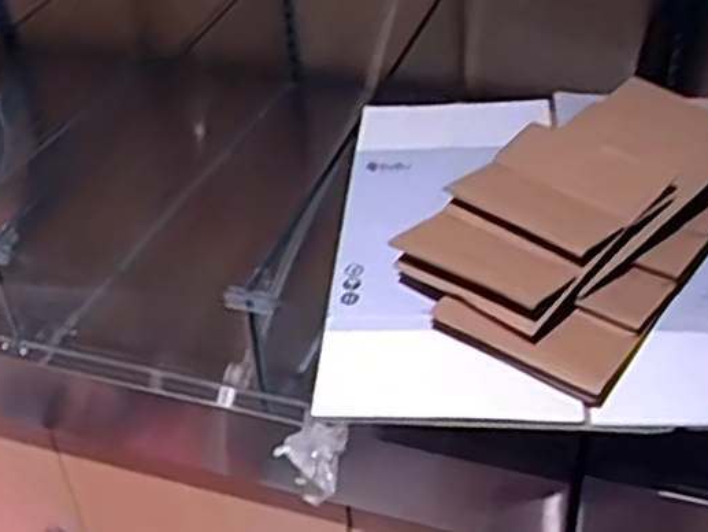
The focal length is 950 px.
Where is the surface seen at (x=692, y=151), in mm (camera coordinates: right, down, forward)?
(298, -101, 841)

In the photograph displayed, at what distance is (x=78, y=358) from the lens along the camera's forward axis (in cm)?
100.6

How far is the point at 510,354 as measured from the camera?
2.480 feet

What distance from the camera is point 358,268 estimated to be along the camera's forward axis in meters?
0.87

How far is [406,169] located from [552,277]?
284mm

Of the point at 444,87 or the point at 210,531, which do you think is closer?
the point at 210,531

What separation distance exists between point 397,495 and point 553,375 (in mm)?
231

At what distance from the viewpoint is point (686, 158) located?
828mm

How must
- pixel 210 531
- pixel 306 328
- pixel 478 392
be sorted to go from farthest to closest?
pixel 210 531 > pixel 306 328 > pixel 478 392

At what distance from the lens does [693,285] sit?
78.1cm

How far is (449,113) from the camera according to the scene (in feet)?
3.38

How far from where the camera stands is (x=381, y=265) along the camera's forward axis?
0.86 m

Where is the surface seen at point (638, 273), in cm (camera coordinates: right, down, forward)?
(23.3, 0.6, 78.0)

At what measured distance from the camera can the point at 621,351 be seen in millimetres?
737

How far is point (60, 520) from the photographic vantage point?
123.7cm

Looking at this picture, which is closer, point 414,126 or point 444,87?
point 414,126

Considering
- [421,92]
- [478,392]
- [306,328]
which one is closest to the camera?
[478,392]

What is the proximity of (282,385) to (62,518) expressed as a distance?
1.352 feet

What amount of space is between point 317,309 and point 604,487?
33.1 centimetres

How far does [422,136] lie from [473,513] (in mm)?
388

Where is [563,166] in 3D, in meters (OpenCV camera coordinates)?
(0.182, -0.086, 0.825)

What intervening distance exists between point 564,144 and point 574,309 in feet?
0.54

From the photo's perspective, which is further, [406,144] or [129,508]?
[129,508]
